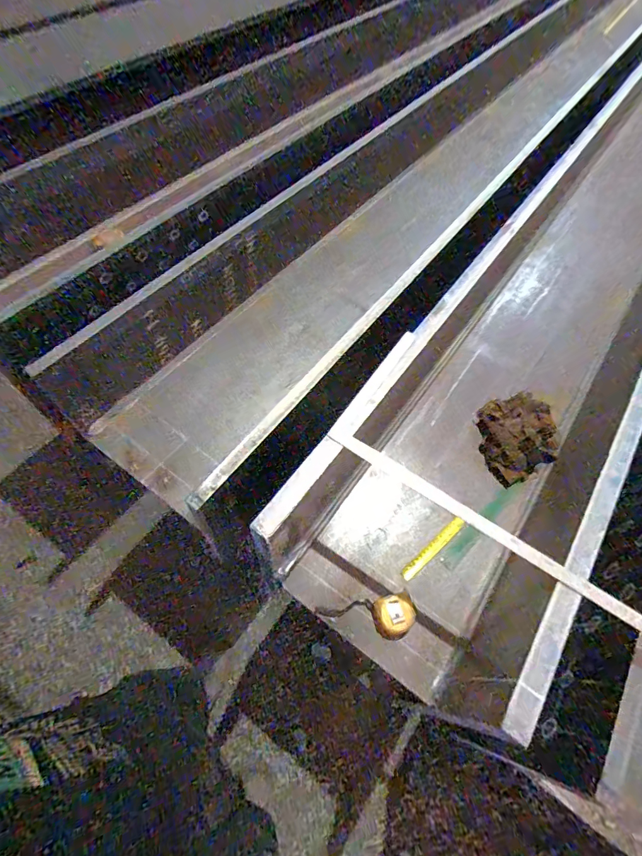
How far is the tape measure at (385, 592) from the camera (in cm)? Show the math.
Edge pixels: (313, 544), (449, 543)
Physical span ≈ 24.8 cm
Apparent span = √((449 - 313)² + (544 - 543)²) = 136 px
Focal length ≈ 410 px
Distance from the camera = focal length · physical span / apparent span = 410 · 24.8 / 136 = 74.8 cm
